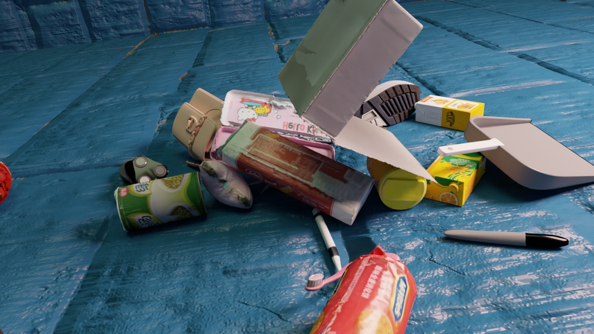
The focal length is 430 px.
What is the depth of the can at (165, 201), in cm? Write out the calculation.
Endpoints: (117, 210), (202, 193)
Actual size ≈ 12.9 cm
Size in the image = sqrt((202 - 117)^2 + (210 - 193)^2) = 87 px
Distance = focal length * actual size / size in the image = 430 * 12.9 / 87 = 63.8 cm
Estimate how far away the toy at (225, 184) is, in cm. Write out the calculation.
Endpoints: (201, 163), (250, 207)
Actual size ≈ 10.3 cm
Size in the image = sqrt((250 - 201)^2 + (207 - 163)^2) = 66 px
Distance = focal length * actual size / size in the image = 430 * 10.3 / 66 = 67.1 cm
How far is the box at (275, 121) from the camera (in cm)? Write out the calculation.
Endpoints: (210, 150), (334, 150)
Actual size ≈ 20.9 cm
Size in the image = 334 - 210 = 124 px
Distance = focal length * actual size / size in the image = 430 * 20.9 / 124 = 72.5 cm
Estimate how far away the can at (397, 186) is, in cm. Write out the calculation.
Endpoints: (366, 166), (426, 189)
Actual size ≈ 9.6 cm
Size in the image = sqrt((426 - 366)^2 + (189 - 166)^2) = 64 px
Distance = focal length * actual size / size in the image = 430 * 9.6 / 64 = 64.5 cm
